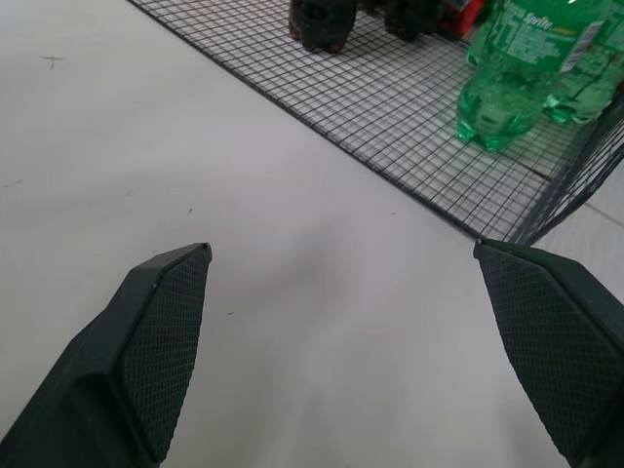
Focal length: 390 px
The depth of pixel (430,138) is 31.0 centimeters.
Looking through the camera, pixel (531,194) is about 28.8 centimeters away.
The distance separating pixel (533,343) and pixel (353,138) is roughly 23.0 centimeters.
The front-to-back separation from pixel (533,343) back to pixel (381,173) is 19.2 centimeters.
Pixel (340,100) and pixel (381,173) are 8.6 centimeters apart.
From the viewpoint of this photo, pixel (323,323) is 17.8 centimeters away.
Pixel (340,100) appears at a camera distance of 31.8 centimeters.
